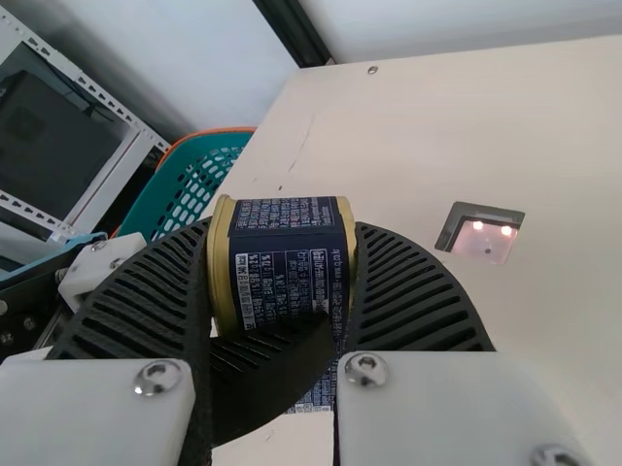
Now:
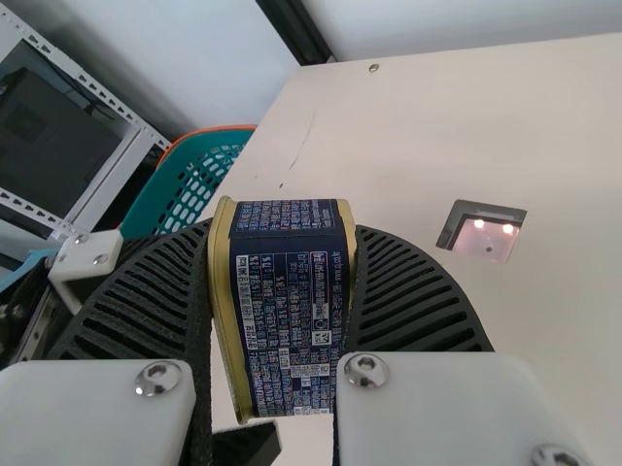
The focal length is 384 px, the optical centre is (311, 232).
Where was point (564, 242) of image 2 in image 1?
[562, 243]
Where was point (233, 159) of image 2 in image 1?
[233, 161]
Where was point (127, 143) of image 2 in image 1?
[127, 145]
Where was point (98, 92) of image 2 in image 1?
[97, 94]
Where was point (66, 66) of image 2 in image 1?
[65, 68]
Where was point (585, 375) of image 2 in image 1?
[583, 376]
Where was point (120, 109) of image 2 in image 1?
[120, 111]
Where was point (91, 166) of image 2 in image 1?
[91, 168]
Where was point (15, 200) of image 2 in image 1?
[14, 202]
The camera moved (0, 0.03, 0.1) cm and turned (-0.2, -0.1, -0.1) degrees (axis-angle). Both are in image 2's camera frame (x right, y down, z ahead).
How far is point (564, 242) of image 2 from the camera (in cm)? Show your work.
Match in image 1: (562, 243)
Lens distortion: small
With the camera's turn undone = (562, 243) rotated by (0.2, 0.1, 0.1) degrees = (563, 242)
Shift in x = 563 − 564 = -1 px, too small to triangulate
Depth by eye ≈ 29.0 cm
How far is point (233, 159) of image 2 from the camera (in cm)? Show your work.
Match in image 1: (233, 161)
Lens distortion: small
With the camera's turn undone = (233, 161) rotated by (0.2, 0.1, 0.1) degrees = (234, 160)
Shift in x = 234 − 233 = 1 px, too small to triangulate
Depth by eye ≈ 86.8 cm
